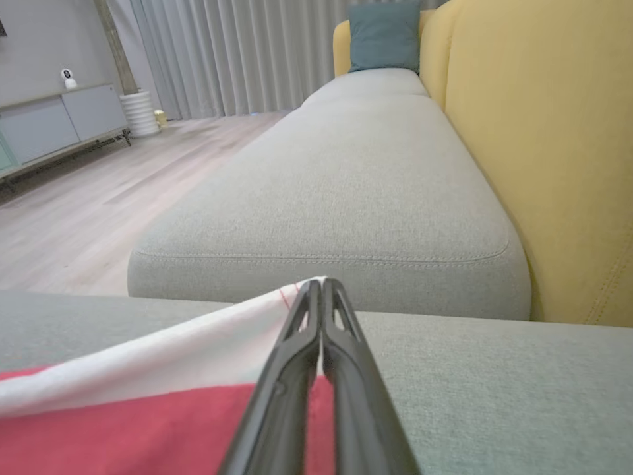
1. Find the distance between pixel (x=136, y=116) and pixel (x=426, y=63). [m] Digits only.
2.52
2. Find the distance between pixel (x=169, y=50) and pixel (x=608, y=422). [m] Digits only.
4.14
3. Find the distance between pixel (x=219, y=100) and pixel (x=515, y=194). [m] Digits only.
3.62
